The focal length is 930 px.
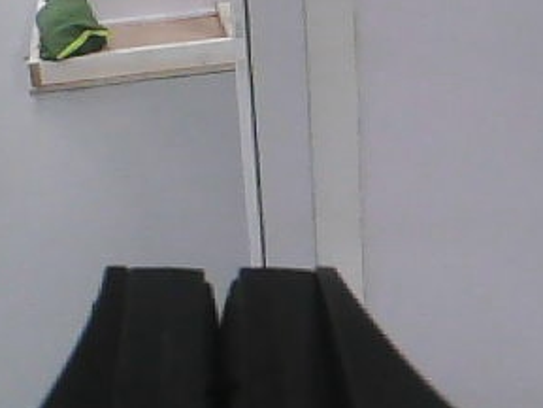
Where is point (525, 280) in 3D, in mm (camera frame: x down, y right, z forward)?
(47, 162, 624)

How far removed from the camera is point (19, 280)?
1839mm

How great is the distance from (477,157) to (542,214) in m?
0.062

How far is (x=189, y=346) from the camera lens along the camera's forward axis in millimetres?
98

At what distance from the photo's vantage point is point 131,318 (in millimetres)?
101

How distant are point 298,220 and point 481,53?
0.146 metres

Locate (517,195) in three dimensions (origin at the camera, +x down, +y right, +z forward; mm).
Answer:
(-6, 152, 595)

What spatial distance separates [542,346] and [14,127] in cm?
207.3

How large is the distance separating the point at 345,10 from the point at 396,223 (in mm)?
142

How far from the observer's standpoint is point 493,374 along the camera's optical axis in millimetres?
653

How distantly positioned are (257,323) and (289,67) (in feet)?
1.429

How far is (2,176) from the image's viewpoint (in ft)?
7.362

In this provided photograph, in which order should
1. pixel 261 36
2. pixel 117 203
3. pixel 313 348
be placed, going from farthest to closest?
pixel 117 203 → pixel 261 36 → pixel 313 348

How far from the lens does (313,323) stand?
0.103 meters

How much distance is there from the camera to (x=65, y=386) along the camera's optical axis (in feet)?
0.308

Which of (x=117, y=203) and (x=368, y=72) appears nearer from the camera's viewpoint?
(x=368, y=72)

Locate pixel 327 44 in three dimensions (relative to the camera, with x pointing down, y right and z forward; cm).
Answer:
(-9.0, 3.2, 52.6)

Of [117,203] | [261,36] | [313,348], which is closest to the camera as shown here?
[313,348]

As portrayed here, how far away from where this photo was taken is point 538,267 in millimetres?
622

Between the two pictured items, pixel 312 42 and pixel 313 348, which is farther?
pixel 312 42

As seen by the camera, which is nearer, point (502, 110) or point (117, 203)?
point (502, 110)

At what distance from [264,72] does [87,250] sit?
57.03 inches

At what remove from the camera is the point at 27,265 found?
6.190 ft
